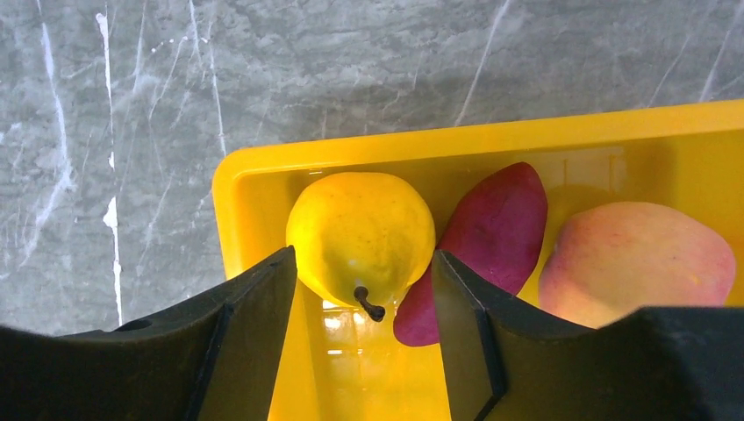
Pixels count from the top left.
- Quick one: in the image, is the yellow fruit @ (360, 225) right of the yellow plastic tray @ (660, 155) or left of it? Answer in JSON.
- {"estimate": "left"}
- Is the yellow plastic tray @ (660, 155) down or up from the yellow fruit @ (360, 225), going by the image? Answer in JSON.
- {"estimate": "up"}
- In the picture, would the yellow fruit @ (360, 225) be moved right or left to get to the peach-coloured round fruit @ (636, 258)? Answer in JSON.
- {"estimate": "right"}
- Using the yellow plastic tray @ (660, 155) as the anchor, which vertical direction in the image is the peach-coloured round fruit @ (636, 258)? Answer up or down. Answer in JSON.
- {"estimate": "down"}
